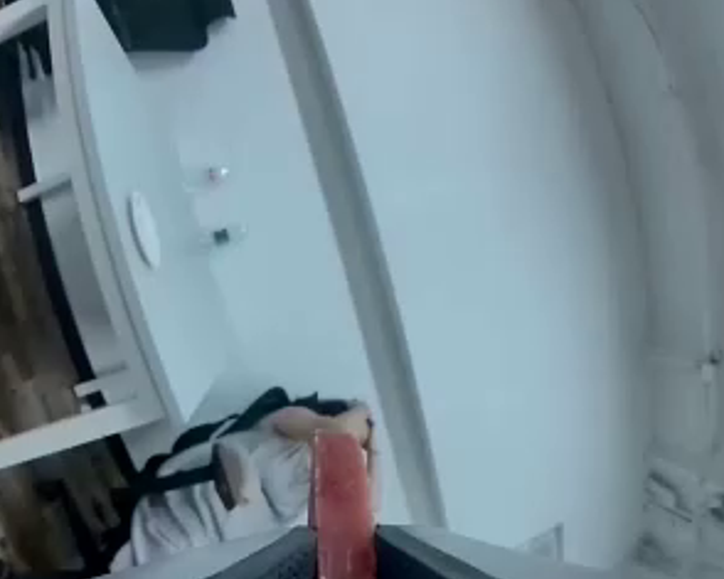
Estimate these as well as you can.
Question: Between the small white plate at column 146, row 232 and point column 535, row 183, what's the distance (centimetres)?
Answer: Around 182.1 centimetres.

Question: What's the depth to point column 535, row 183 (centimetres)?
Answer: Maybe 186.5 centimetres.

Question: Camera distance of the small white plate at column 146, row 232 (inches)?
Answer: Depth: 29.0 inches.

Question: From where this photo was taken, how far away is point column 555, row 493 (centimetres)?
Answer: Point column 555, row 493 sits about 196.5 centimetres away.

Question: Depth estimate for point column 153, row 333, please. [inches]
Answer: 23.5 inches or so.

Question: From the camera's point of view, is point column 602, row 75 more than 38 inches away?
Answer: yes

